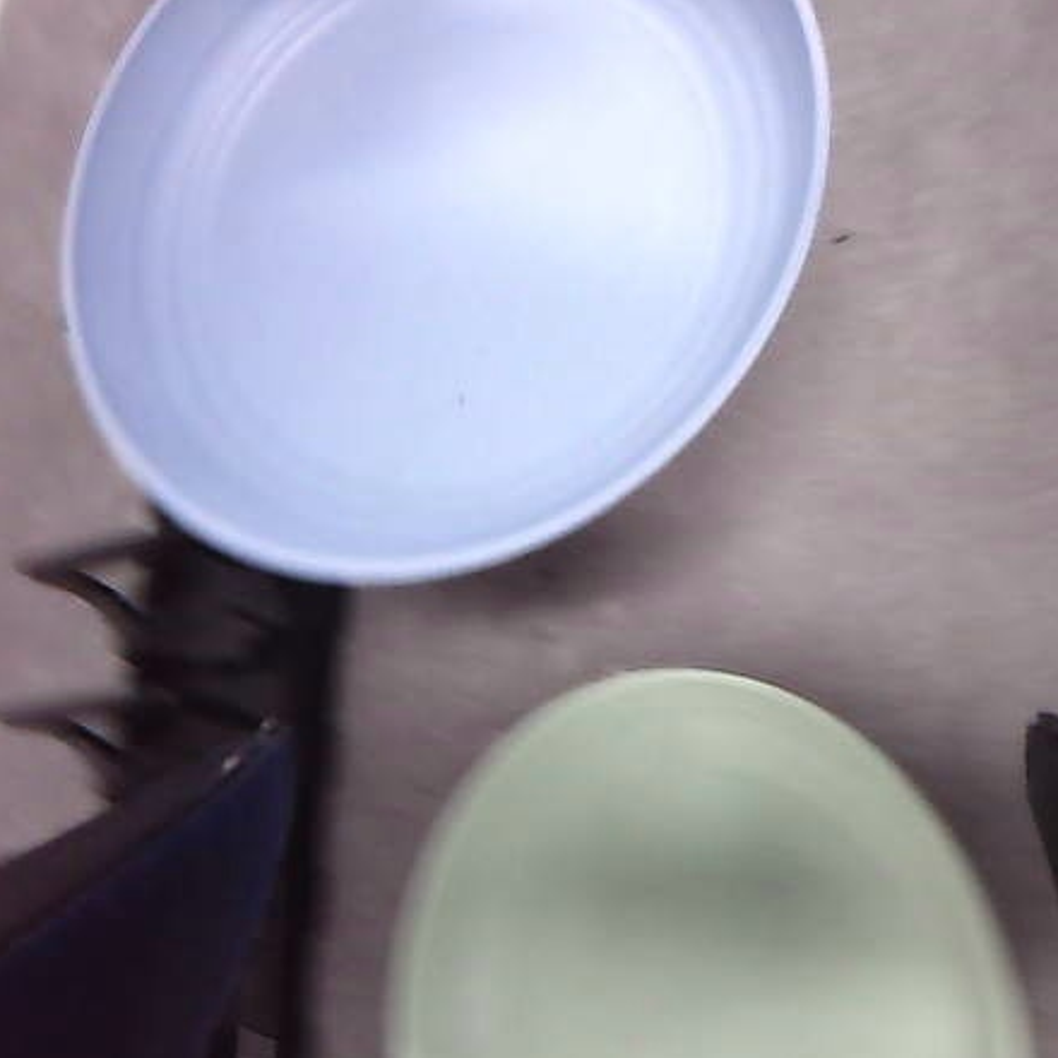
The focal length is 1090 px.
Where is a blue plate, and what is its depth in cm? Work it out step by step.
Position in the image: (441, 248)
Edges: (61, 271), (799, 271)
Size in the image = 799 - 61 = 738 px
True size: about 19.2 cm
Depth = focal length * true size / size in the image = 1090 * 19.2 / 738 = 28.4 cm
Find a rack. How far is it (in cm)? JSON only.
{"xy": [188, 652], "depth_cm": 45.1}
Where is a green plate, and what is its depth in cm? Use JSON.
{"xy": [705, 905], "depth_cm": 34.1}
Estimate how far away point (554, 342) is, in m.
0.306
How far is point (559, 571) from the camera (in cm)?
40.8
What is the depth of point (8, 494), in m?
0.618
